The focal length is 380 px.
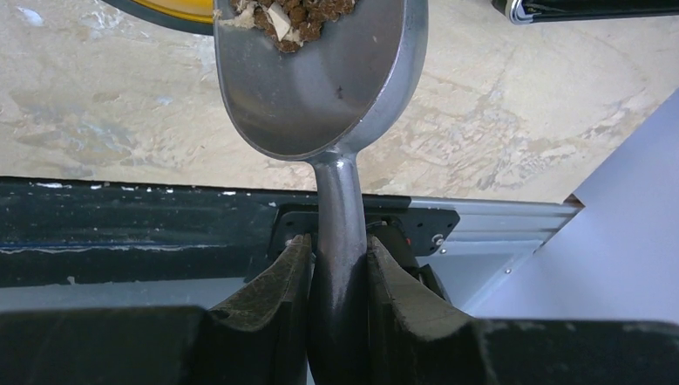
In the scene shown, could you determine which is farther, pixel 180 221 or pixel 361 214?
pixel 180 221

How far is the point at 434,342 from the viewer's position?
0.137 feet

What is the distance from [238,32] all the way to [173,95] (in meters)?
0.11

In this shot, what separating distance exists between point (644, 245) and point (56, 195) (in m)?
0.56

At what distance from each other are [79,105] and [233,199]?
12.1 centimetres

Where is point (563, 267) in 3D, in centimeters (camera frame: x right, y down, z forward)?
(30.2, 10.1, 50.3)

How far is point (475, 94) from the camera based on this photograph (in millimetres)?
304

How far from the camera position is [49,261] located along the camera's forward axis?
0.948ft

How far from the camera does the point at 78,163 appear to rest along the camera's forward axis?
0.25 metres

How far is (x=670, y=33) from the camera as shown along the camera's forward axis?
12.49 inches

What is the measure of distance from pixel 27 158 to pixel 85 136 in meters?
0.04

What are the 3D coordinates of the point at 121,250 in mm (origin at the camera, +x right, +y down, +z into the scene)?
(-175, 47, 303)

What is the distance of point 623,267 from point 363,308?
0.46 metres

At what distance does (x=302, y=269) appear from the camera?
109 mm

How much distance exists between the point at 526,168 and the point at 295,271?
365mm

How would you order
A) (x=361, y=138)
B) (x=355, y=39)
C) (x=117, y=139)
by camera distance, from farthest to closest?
(x=117, y=139) > (x=355, y=39) > (x=361, y=138)

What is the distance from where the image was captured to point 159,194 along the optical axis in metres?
0.28

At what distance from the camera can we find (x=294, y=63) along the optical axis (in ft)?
0.49

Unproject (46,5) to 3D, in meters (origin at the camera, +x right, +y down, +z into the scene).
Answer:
(-0.142, -0.090, 0.183)

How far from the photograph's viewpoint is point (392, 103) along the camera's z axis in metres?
0.11

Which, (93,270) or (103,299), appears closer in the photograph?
(93,270)

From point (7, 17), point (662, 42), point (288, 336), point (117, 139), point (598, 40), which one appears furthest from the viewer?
point (662, 42)

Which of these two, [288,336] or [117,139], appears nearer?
[288,336]
